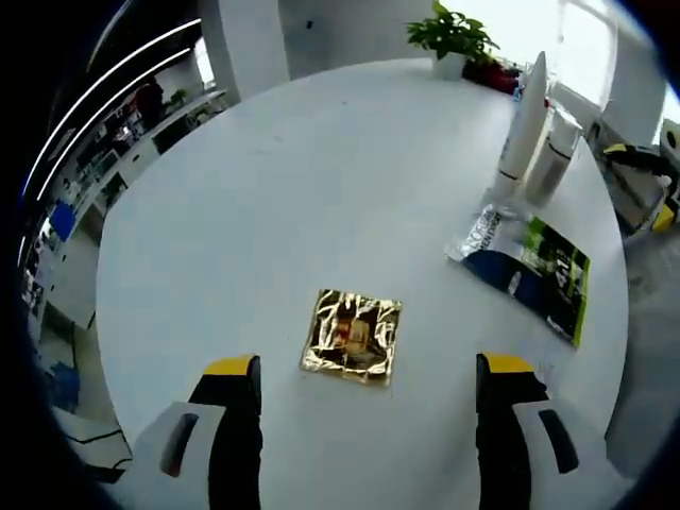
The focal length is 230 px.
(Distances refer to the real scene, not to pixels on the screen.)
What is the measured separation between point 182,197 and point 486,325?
449 millimetres

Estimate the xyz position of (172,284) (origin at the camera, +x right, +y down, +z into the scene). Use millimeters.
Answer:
(-214, 25, 186)

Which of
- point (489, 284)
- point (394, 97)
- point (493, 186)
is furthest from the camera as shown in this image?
point (394, 97)

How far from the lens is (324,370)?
141mm

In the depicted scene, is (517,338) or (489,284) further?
(489,284)

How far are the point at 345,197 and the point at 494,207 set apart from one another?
16.3 centimetres

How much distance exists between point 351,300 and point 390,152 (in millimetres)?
212

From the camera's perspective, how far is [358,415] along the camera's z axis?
12.3 cm

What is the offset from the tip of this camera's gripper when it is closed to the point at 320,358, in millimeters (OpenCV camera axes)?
(-26, 17, 21)

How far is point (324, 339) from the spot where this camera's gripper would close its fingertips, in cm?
3.8

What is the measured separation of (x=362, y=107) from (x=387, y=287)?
0.40m

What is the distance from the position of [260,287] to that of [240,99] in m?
2.52

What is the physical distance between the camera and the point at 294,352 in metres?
0.15

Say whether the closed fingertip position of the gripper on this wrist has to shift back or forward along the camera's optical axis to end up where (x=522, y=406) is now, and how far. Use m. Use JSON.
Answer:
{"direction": "back", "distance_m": 0.067}

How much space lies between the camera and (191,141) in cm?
45.0

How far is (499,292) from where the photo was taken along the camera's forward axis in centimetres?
16.1

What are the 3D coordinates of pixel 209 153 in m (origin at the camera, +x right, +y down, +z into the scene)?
(-0.324, -0.231, 0.356)

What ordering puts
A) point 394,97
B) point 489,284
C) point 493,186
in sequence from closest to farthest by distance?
point 489,284
point 493,186
point 394,97

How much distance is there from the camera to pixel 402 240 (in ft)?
0.64

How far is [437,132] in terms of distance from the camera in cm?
31.2

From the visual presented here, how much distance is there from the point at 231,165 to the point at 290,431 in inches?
14.85

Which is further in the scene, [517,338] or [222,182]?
[222,182]

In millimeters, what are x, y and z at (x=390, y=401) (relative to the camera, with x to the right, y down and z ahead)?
(19, 91, 127)

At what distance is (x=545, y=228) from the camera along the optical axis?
187mm

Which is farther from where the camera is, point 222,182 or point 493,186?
point 222,182

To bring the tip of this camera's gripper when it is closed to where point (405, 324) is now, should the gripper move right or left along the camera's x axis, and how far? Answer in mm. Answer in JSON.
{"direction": "right", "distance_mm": 34}

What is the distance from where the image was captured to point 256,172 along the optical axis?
27.7 centimetres
